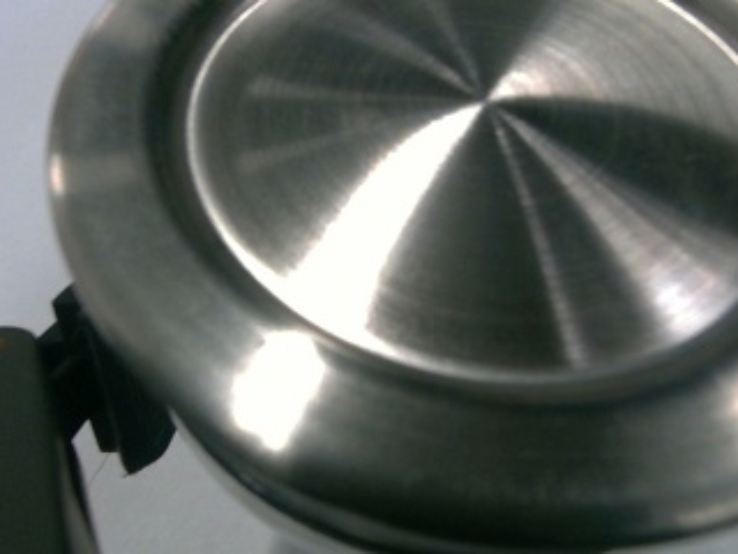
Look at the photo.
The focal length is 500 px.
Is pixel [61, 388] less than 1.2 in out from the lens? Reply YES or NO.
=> NO
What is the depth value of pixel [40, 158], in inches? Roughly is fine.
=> 9 in
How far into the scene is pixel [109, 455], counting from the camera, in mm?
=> 159 mm
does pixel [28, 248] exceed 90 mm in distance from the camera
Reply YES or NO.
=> YES
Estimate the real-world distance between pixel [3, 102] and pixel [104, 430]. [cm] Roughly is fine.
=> 22 cm
